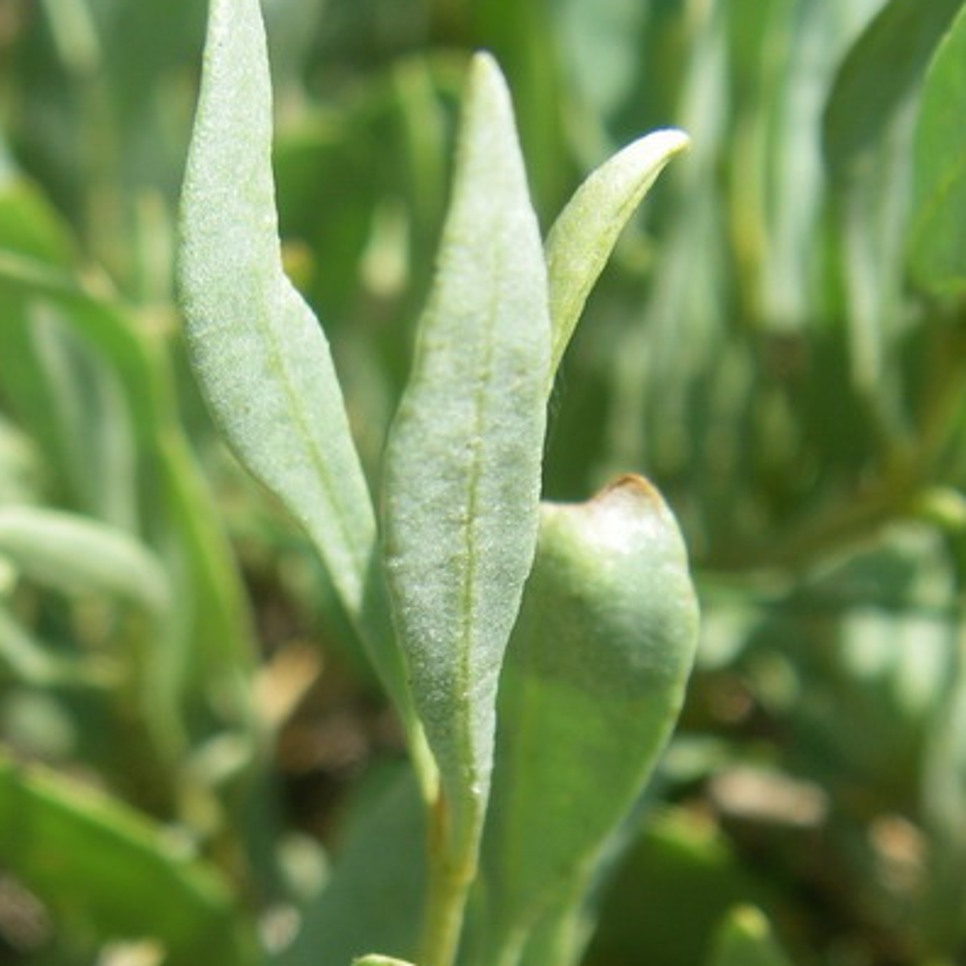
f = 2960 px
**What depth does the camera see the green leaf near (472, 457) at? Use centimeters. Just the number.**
10.8

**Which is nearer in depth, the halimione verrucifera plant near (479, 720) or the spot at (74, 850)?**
halimione verrucifera plant near (479, 720)

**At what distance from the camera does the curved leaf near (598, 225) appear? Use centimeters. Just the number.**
10.9

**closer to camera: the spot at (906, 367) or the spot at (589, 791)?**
spot at (589, 791)

